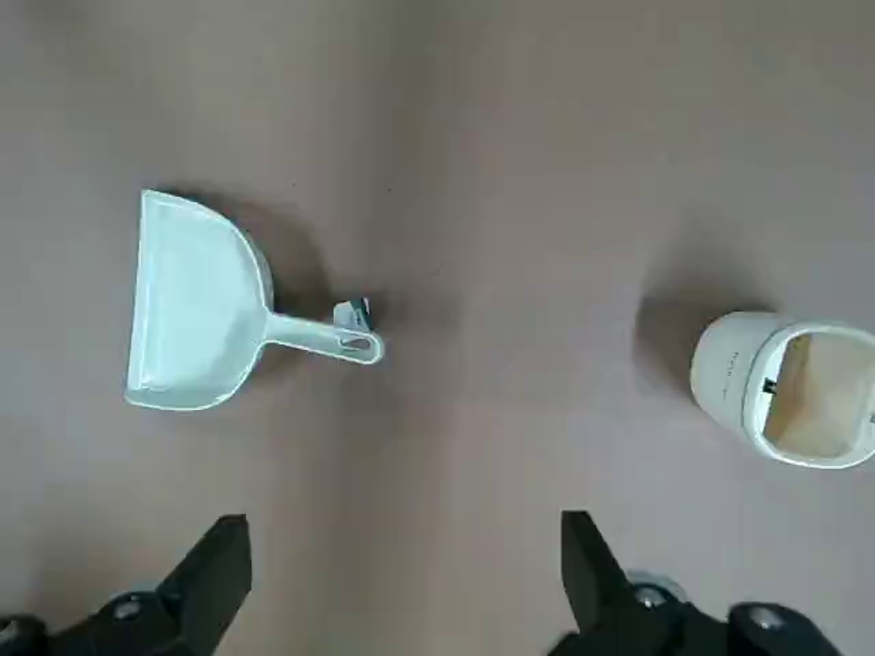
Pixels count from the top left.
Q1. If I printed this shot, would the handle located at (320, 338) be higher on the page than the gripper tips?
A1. yes

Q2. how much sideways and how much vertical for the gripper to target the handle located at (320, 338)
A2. left 10.8 centimeters, then up 0.5 centimeters

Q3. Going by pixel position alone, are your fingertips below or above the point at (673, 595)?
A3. above

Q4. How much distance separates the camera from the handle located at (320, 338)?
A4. 51.2 centimeters

